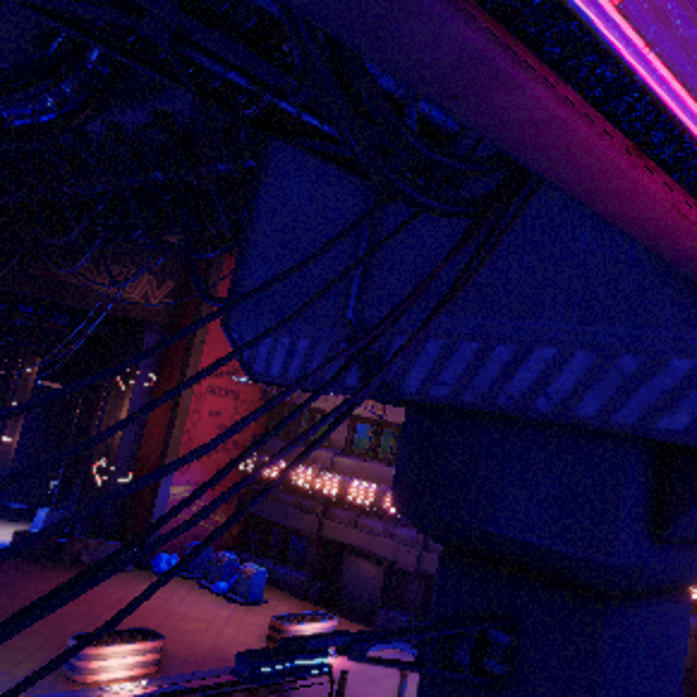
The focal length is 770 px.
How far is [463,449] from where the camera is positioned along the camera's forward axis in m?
7.96

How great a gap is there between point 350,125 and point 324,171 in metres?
7.80

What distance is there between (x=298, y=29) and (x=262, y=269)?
28.0ft

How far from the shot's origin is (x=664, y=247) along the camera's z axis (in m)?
3.95

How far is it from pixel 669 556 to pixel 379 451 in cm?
2259

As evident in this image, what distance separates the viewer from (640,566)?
6.91 meters

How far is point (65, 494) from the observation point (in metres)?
36.0

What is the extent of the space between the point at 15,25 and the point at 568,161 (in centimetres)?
1359

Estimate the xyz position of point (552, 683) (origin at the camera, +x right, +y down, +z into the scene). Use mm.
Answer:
(1935, 3083, 7270)

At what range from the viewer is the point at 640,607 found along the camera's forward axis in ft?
24.6

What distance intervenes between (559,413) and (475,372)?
91cm

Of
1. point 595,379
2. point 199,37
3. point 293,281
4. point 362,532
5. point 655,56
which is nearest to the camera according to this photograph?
point 655,56

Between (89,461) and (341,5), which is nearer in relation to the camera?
(341,5)

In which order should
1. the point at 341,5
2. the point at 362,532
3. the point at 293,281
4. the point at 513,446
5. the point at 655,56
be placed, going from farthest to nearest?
the point at 362,532 → the point at 293,281 → the point at 513,446 → the point at 655,56 → the point at 341,5

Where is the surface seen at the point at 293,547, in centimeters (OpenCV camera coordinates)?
(-197, 779, 3212)

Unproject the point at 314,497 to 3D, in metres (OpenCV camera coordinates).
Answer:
(-1.07, 5.54, 30.40)

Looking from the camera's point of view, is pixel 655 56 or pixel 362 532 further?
pixel 362 532

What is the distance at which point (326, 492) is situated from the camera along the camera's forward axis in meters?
29.8

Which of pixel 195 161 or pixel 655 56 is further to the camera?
pixel 195 161

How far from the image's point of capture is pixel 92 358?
3661 cm

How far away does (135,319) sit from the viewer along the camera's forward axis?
110 ft

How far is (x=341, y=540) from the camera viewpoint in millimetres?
29370

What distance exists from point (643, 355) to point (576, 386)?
2.71 ft
